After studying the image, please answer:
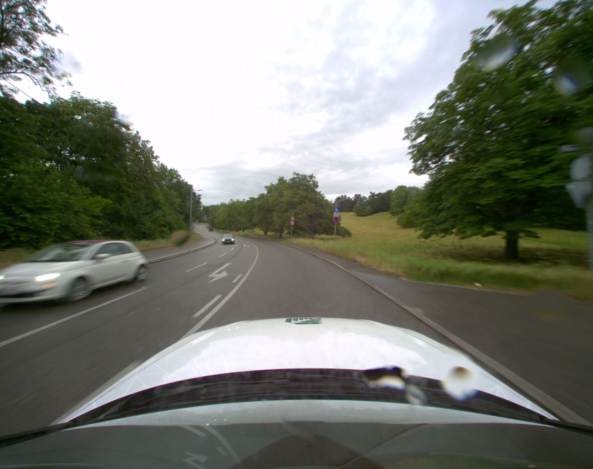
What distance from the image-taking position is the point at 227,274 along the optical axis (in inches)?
342

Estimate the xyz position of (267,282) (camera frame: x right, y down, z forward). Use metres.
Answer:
(-1.07, 1.55, 7.15)

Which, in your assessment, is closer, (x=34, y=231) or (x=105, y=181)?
(x=34, y=231)

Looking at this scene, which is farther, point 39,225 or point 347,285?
point 39,225

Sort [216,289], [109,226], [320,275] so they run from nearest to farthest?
[216,289]
[320,275]
[109,226]

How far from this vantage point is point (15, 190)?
13.5 metres

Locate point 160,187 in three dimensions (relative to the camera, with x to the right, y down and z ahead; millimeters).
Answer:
(-24834, -7986, 39391)

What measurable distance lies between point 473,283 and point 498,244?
1416cm

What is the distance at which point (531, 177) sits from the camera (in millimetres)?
9727

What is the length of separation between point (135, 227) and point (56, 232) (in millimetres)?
10556

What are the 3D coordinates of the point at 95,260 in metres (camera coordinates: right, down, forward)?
(-5.69, 0.73, 6.16)

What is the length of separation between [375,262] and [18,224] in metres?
19.3

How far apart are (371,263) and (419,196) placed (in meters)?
6.99

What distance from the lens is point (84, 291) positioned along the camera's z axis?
614cm

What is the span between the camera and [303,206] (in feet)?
115

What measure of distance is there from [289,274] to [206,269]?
4201 millimetres

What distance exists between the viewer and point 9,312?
4.72 m

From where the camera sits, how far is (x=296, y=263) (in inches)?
442

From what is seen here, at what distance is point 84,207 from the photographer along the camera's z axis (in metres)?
16.4

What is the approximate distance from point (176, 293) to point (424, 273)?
777 cm

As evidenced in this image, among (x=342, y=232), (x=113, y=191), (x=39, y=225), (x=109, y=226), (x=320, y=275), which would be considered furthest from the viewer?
(x=342, y=232)

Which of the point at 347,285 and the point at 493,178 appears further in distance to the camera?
the point at 493,178

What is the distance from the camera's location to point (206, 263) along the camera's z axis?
12501 mm
